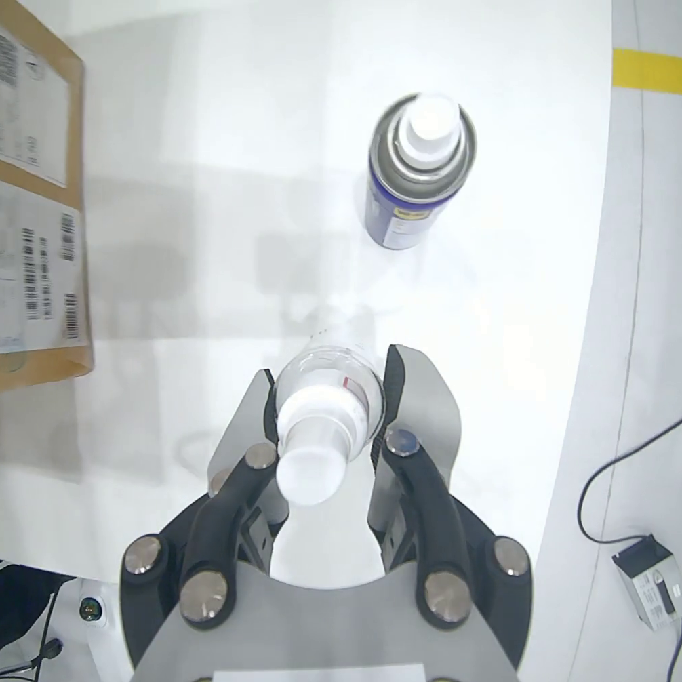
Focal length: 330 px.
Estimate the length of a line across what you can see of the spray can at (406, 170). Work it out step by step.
True size ≈ 4.1 cm
Edges: (368, 168), (467, 175)
Apparent size = √((467 − 368)² + (175 − 168)²) = 99 px
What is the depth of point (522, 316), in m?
0.224
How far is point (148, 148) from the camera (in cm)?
22.4
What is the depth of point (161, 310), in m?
0.244
